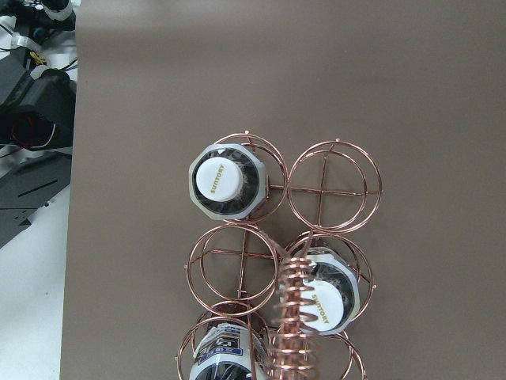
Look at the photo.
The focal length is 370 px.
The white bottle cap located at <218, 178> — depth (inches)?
I'd say 9.6in.
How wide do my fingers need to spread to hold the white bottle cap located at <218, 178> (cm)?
It measures about 3.0cm.
